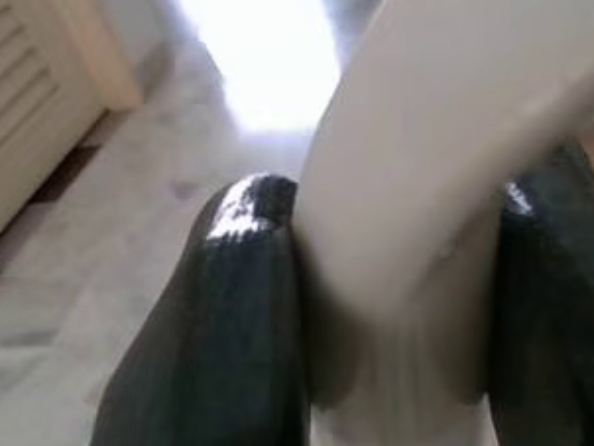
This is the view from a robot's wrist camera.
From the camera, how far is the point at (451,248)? 6.7 cm
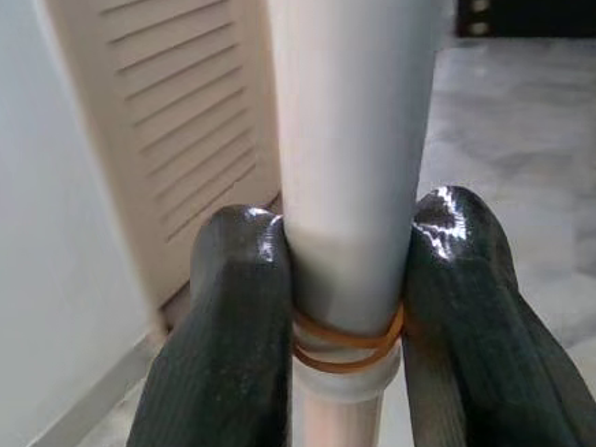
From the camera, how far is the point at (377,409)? 11.2 cm
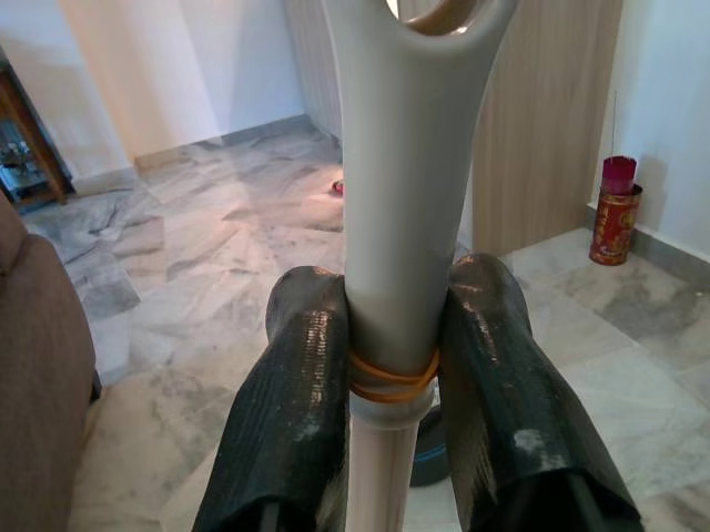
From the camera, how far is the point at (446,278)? 8.2 cm
